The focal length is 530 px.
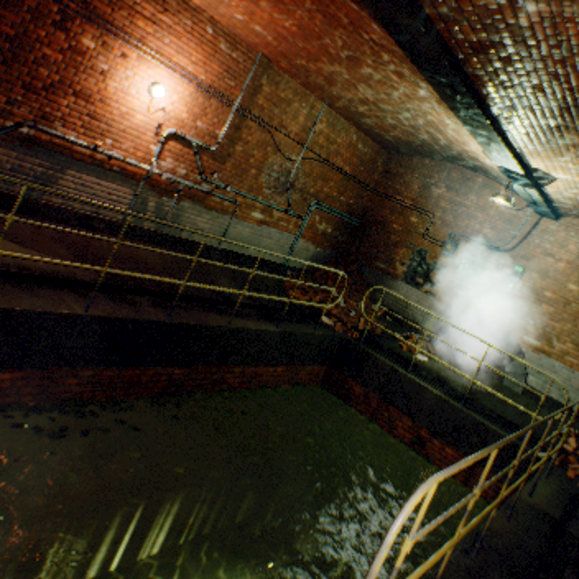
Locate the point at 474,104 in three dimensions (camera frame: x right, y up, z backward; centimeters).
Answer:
(229, 229, -603)

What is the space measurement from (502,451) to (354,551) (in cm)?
365

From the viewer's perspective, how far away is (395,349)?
39.1ft

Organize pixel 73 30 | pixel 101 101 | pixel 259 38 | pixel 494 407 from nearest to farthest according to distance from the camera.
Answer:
pixel 73 30 → pixel 101 101 → pixel 259 38 → pixel 494 407

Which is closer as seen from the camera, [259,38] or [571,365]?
[259,38]

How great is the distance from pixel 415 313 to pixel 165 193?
680cm

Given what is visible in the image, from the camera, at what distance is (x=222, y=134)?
970 cm

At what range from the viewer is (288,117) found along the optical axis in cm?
1077

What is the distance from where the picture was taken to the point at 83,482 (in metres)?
8.15

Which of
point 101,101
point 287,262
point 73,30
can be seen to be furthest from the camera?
point 287,262

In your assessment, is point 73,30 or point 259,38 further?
point 259,38

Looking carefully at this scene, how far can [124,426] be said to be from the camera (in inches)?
323

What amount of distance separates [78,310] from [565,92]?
20.4ft

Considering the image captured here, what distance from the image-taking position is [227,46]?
8.99m

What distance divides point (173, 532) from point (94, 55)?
804 cm

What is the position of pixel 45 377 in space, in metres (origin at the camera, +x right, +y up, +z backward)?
(-2.80, -0.97, -6.89)

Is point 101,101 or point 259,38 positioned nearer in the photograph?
point 101,101

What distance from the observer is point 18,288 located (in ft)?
21.9

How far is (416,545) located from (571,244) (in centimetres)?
691

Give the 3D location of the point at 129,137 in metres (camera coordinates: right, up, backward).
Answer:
(-2.51, 2.47, -8.59)

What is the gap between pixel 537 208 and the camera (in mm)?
10723

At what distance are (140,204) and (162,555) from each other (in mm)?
6026

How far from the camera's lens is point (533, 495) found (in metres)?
7.13
